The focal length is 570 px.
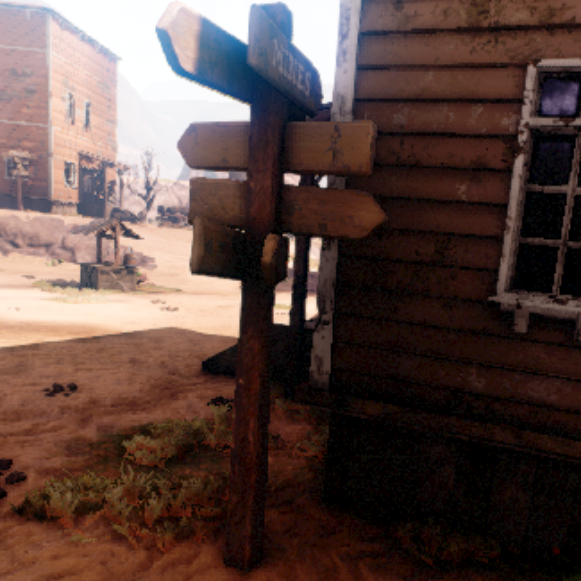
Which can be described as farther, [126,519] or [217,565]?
[126,519]

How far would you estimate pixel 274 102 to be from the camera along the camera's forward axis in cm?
329

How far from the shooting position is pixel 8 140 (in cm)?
3773

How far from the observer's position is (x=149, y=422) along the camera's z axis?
21.5ft

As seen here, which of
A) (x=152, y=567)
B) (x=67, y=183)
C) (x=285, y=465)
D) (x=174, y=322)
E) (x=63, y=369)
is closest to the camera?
(x=152, y=567)

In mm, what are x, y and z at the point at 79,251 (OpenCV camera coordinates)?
(-9805, -1602, 29814)

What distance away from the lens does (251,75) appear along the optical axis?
129 inches

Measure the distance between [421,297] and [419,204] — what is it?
0.64m

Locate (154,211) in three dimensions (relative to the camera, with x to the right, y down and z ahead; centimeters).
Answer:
(-1294, -729, 6128)

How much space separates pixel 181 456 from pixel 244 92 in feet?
11.3

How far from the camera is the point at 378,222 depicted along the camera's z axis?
3.24m

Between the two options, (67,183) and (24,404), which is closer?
(24,404)

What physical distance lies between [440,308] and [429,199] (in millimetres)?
748

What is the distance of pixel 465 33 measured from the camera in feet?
12.5

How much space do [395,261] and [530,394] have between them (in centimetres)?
132

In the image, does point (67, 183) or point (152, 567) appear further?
point (67, 183)

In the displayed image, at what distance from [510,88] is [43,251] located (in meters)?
29.4

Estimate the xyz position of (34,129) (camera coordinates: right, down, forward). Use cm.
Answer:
(-1434, -889, 3739)

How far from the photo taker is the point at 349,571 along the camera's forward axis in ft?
11.5

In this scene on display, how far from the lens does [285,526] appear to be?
13.4 ft

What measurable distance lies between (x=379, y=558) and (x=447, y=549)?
0.47 m

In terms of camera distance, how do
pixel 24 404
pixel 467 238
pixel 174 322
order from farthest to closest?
pixel 174 322
pixel 24 404
pixel 467 238

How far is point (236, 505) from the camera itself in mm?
3465
